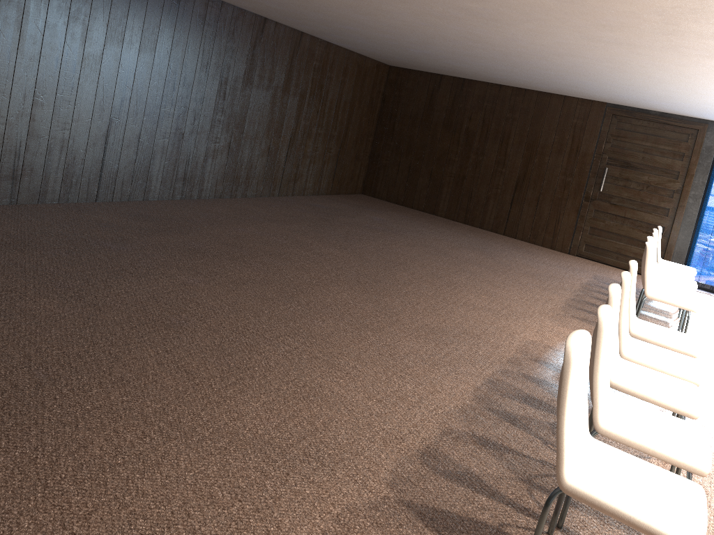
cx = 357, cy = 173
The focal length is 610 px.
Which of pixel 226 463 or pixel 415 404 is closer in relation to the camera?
pixel 226 463

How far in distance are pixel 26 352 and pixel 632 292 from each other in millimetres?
3676

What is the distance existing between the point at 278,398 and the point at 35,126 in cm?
395

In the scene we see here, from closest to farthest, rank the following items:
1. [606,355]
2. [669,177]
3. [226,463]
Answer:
[226,463] < [606,355] < [669,177]

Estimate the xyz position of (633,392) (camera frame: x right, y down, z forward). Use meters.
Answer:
(1.37, 1.09, 3.03)

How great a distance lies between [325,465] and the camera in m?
2.64

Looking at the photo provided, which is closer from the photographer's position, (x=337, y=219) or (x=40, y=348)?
(x=40, y=348)

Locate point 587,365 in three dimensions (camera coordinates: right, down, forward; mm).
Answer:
(891, 744, 2363)

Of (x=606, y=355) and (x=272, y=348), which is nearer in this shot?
(x=606, y=355)

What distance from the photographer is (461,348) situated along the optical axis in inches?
175

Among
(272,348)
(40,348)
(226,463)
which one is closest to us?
(226,463)

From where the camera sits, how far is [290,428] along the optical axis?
2879mm

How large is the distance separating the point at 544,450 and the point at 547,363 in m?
1.39

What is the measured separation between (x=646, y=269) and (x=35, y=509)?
5072mm

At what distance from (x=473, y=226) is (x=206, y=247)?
19.5 feet

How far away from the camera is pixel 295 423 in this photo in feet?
9.61

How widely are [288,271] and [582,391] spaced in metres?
3.42

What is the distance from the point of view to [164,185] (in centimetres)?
722

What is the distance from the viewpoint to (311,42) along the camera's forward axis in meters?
9.05

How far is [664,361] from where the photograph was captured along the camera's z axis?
364 cm

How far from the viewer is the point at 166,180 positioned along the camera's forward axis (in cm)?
724

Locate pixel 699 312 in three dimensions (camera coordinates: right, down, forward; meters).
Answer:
(4.19, 1.71, 7.48)

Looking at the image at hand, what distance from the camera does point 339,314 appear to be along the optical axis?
15.1 feet
